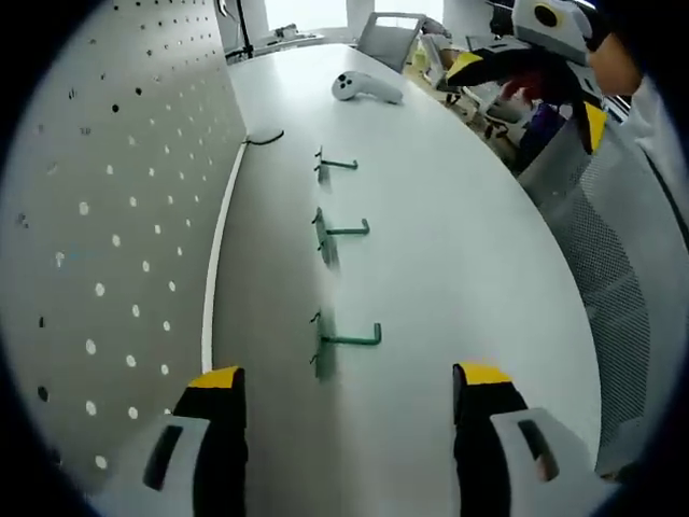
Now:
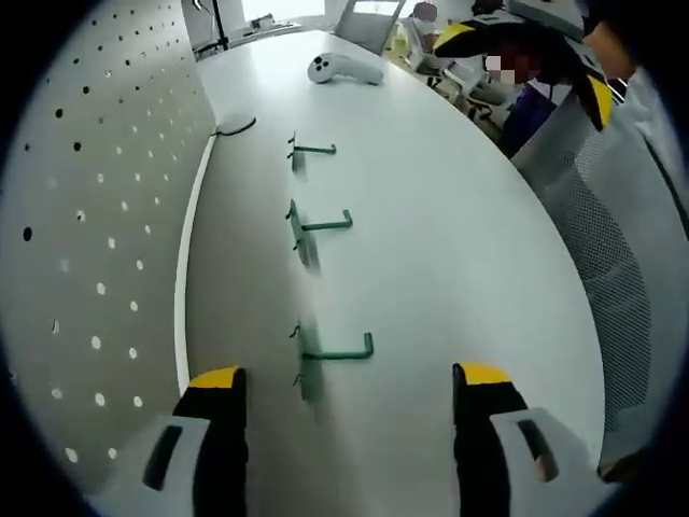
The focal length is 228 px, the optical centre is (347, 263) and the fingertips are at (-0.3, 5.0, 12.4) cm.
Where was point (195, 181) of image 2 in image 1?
[227, 187]
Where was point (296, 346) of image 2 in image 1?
[314, 330]
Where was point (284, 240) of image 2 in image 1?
[309, 243]
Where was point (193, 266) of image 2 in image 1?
[221, 272]
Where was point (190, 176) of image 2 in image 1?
[221, 181]
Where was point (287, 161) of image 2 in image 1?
[314, 173]
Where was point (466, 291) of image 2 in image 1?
[469, 297]
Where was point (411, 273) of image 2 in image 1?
[419, 276]
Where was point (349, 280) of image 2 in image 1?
[364, 279]
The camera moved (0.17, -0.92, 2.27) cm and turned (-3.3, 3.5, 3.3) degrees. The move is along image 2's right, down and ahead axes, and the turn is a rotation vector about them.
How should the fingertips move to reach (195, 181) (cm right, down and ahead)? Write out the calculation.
Match in image 1: (227, 187)
Lens distortion: too large to triangulate
Depth: about 17.9 cm
Right of the camera: about -15.1 cm
Down from the camera: about -8.1 cm
Offset = (right, down, depth) - fingertips = (-15.1, -8.1, 17.9) - (-0.3, 5.0, 12.4) = (-14.8, -13.1, 5.5) cm
Would the fingertips close on that exact spot? no
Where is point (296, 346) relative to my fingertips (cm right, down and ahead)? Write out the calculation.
Match in image 1: (314, 330)
Lens distortion: too large to triangulate
Depth: about 12.5 cm
Right of the camera: about -3.0 cm
Down from the camera: about 4.8 cm
Offset = (right, down, depth) - fingertips = (-3.0, 4.8, 12.5) - (-0.3, 5.0, 12.4) = (-2.7, -0.2, 0.1) cm
Would the fingertips close on that exact spot? maybe
